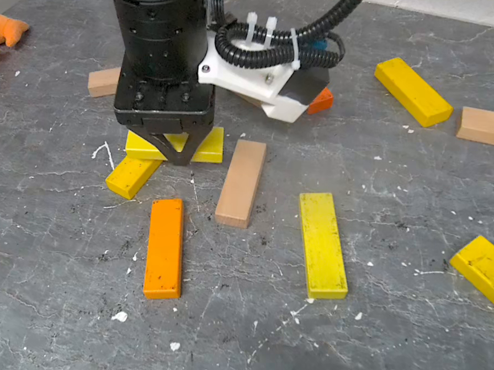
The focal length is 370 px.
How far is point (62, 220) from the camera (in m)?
0.364
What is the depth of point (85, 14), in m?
0.578
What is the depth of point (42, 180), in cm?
39.4
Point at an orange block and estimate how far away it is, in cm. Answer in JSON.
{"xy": [162, 285], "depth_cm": 30.1}
